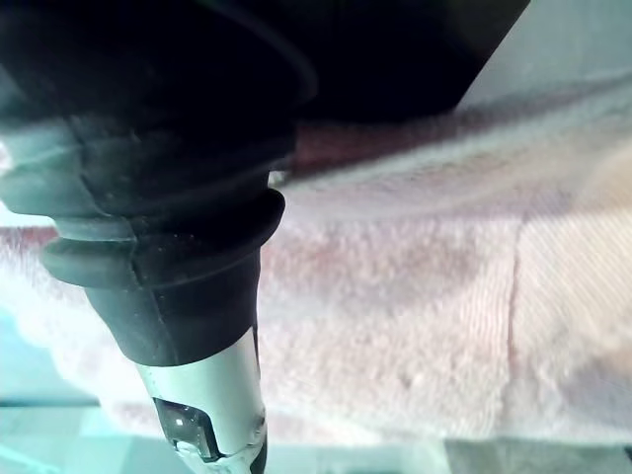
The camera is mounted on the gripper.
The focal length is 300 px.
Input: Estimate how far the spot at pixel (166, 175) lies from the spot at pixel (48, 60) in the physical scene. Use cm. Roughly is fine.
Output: 2
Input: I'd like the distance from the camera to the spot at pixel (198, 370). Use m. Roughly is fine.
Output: 0.06
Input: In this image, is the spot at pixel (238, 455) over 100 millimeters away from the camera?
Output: no
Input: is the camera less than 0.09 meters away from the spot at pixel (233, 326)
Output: yes
